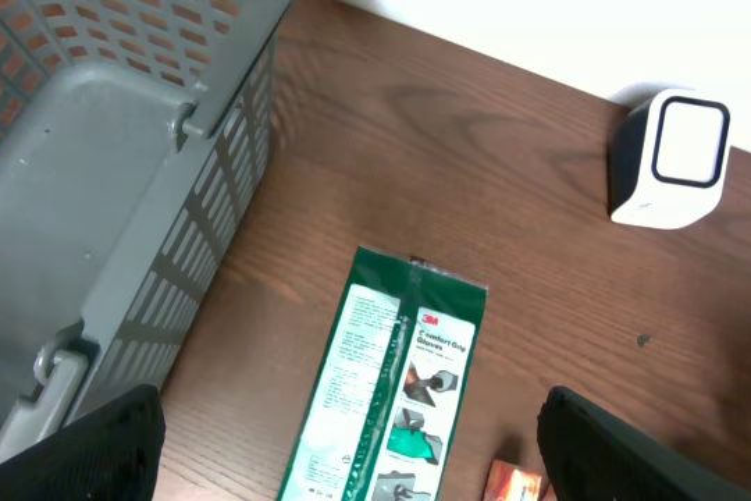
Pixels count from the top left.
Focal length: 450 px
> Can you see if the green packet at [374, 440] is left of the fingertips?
no
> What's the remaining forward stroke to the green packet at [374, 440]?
about 217 millimetres
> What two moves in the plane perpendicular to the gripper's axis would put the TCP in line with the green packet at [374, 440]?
right: 24 millimetres, down: 258 millimetres
